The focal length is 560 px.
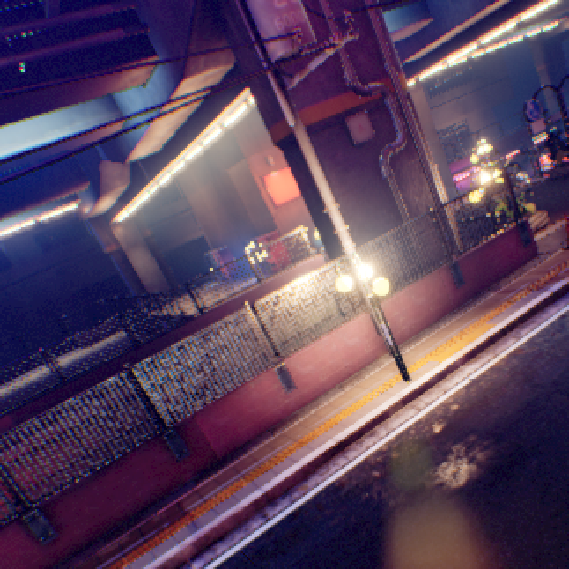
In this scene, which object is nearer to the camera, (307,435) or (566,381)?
(566,381)

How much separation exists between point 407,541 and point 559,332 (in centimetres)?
531

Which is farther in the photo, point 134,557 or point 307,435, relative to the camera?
point 307,435

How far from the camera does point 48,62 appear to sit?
15.1 meters

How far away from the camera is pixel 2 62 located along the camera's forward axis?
1443 cm

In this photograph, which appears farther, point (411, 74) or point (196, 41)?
point (411, 74)

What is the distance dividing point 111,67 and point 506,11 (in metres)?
16.9

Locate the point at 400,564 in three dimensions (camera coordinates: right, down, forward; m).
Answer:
(1.24, 3.03, 5.58)

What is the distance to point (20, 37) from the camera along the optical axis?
1493cm

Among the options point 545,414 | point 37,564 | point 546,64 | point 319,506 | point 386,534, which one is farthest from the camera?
point 546,64

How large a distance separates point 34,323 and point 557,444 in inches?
2005

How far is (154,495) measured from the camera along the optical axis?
32.0ft

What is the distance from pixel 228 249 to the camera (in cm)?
3921

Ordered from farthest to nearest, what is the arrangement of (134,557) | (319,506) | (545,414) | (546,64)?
1. (546,64)
2. (134,557)
3. (319,506)
4. (545,414)

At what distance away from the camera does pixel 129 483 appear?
9.62 meters

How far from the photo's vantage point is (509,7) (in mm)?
23963

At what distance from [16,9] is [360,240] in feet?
29.6

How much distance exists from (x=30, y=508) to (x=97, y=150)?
20685 mm

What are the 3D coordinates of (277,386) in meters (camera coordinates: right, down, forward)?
(-0.08, 1.97, 10.68)

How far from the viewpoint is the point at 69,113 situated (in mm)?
20438

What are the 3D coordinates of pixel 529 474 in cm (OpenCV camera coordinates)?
(286, 222, 596)

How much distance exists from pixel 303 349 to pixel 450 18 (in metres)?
19.9

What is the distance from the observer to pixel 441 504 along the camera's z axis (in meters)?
6.23
